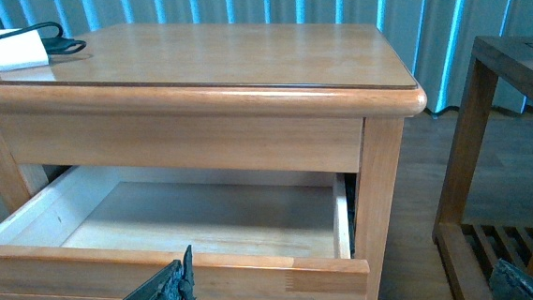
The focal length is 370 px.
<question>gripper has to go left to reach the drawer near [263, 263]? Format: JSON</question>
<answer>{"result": true}</answer>
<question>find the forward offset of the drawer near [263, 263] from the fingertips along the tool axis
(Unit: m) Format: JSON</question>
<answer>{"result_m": 0.133}</answer>
